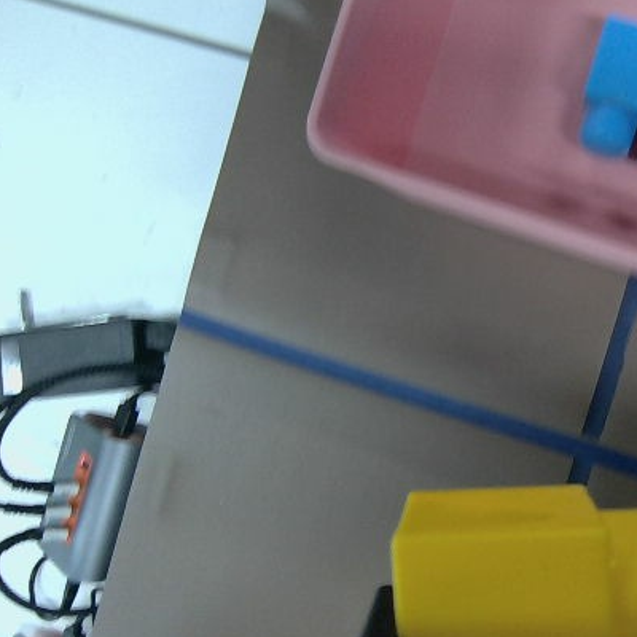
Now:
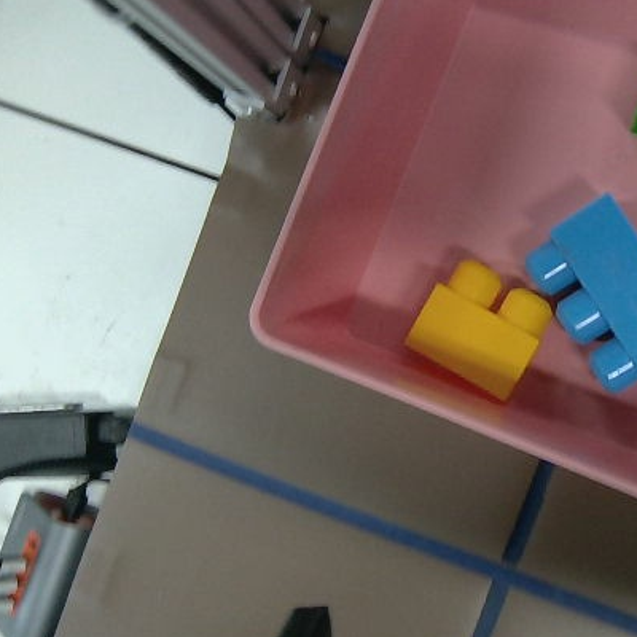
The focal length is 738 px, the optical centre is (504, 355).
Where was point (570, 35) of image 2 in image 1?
out of view
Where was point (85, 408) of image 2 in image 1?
[130, 317]
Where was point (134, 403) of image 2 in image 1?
[180, 305]
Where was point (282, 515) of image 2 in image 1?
[344, 395]
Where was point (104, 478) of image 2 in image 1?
[154, 390]
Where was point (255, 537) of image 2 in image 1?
[317, 421]
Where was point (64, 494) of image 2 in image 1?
[114, 412]
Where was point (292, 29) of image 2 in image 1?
out of view
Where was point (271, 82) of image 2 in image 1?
out of view
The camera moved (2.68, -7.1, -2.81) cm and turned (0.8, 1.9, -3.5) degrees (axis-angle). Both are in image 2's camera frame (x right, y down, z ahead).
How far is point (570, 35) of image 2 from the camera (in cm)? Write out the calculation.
Match in image 1: out of view, so can't triangulate
Depth: about 41.7 cm
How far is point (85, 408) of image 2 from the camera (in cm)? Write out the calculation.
Match in image 1: (130, 317)
Lens distortion: small
Without the rotation = (130, 317) rotated by (-0.8, -1.9, 3.5) degrees = (102, 303)
Parallax in y = 303 - 408 = -105 px
Pixels from centre = 303 - 355 = -52 px
Depth = (focal length * move down - pixels from centre * move ahead) / parallax = (738 * (-7.1) - (-52) * (-2.81)) / (-105) = (-5239.8 - 146.12) / (-105) = -5385.92 / (-105) = 51.3 cm
